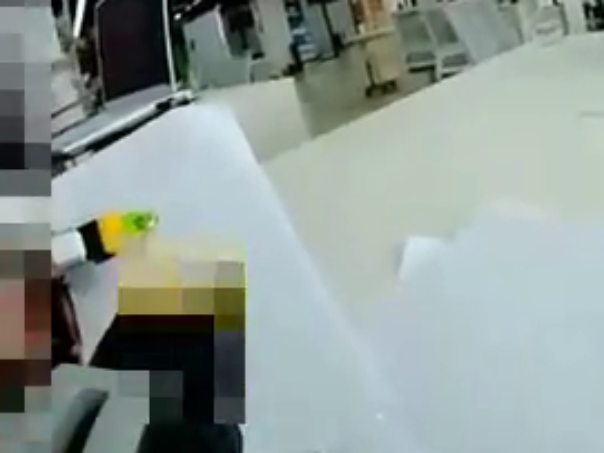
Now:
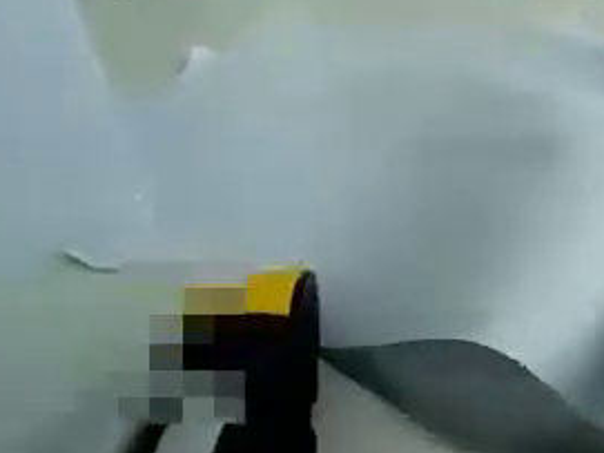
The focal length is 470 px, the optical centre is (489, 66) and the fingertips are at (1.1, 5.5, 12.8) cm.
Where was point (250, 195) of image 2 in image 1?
[480, 411]
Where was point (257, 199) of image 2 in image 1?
[487, 416]
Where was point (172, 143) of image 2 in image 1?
[401, 355]
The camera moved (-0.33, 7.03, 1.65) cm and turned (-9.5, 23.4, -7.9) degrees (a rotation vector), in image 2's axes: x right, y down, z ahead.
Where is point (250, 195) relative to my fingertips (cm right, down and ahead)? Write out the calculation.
Match in image 1: (480, 411)
Lens distortion: too large to triangulate
Estimated depth ≈ 15.6 cm
Right of the camera ≈ -9.0 cm
Down from the camera ≈ 4.8 cm
Offset = (right, down, depth) - fingertips = (-9.0, 4.8, 15.6) - (1.1, 5.5, 12.8) = (-10.1, -0.7, 2.8) cm
Would closing now pinch that exact spot? no
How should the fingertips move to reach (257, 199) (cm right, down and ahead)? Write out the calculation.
Match in image 1: (487, 416)
Lens distortion: too large to triangulate
Estimated depth ≈ 15.3 cm
Right of the camera ≈ -8.6 cm
Down from the camera ≈ 4.9 cm
Offset = (right, down, depth) - fingertips = (-8.6, 4.9, 15.3) - (1.1, 5.5, 12.8) = (-9.7, -0.6, 2.5) cm
Would closing now pinch that exact spot? no
